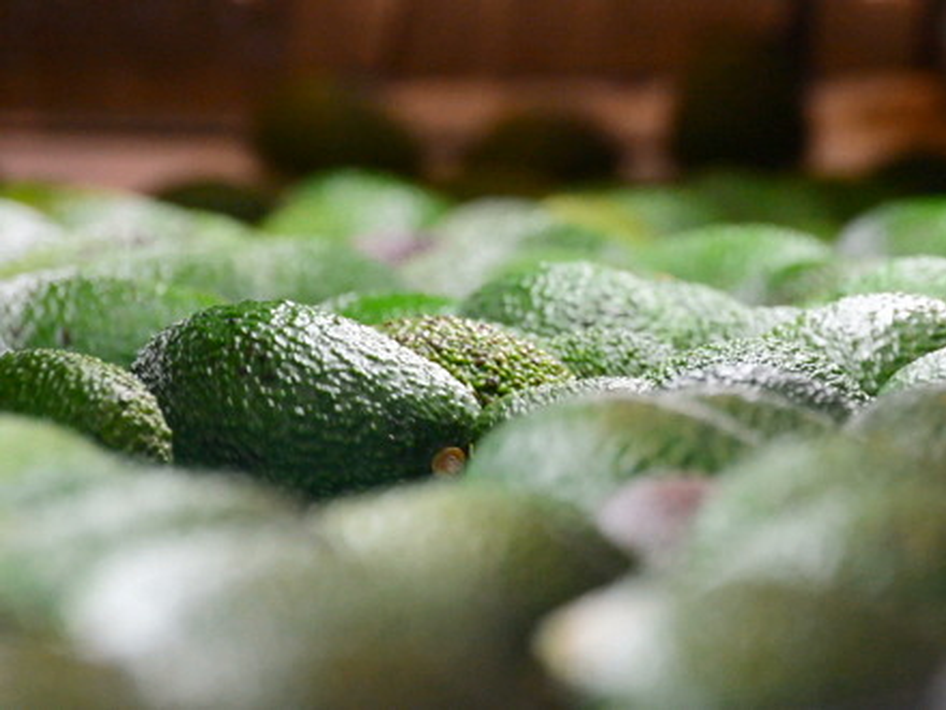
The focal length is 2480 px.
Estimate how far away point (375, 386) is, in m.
0.67
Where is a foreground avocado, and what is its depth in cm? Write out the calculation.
Position in the image: (302, 396)
Edges: (134, 366), (469, 431)
Apparent span = sqrt((469 - 134)**2 + (431 - 366)**2) = 341 px
Real span ~ 9.2 cm
Depth = focal length * real span / apparent span = 2480 * 9.2 / 341 = 66.9 cm
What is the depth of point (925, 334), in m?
0.76
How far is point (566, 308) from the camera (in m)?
0.83
